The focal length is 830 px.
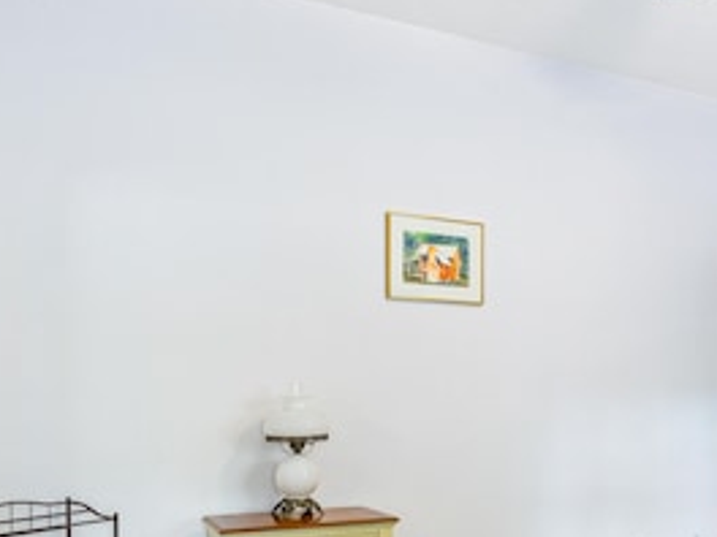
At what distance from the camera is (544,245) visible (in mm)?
4401

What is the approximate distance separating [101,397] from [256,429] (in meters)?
0.64

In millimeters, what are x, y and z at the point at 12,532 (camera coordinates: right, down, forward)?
(-1239, 975, 3113)

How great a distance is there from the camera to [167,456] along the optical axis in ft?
11.7

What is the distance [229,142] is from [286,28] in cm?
61

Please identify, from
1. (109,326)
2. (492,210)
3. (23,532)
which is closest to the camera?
(23,532)

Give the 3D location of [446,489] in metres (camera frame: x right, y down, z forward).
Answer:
(0.44, 1.10, 3.99)

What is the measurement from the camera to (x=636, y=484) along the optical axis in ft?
14.4

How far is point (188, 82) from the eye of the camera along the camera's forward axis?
385 cm

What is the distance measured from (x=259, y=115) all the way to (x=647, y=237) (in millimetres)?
2253

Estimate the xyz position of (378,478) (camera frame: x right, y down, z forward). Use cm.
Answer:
(10, 101, 389)

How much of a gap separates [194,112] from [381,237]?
0.98 m

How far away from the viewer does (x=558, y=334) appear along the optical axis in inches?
172

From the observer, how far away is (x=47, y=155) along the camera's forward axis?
11.8ft

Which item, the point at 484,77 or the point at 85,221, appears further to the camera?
the point at 484,77

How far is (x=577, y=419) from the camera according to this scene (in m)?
4.32

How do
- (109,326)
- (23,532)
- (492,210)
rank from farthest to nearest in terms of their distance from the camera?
(492,210)
(109,326)
(23,532)

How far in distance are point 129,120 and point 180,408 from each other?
1208 millimetres

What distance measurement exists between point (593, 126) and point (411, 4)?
125 cm

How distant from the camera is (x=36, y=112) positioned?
3605 mm

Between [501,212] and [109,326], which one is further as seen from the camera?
[501,212]

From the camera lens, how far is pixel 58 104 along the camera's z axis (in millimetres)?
3643
